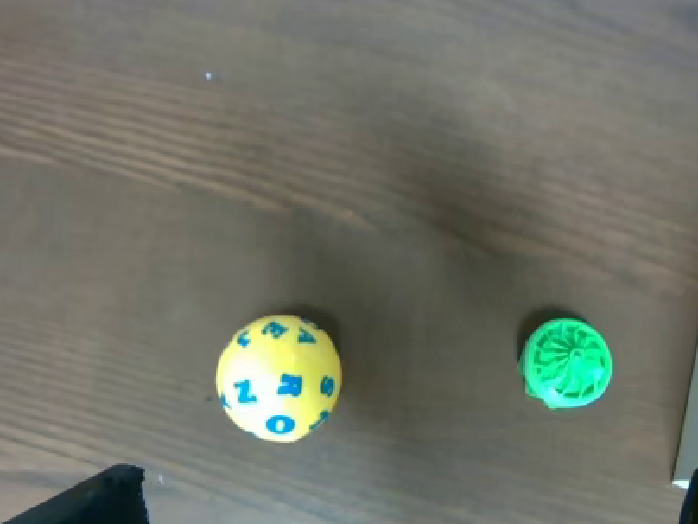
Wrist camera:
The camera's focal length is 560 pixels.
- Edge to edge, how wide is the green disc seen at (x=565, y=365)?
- Around 5.2 centimeters.
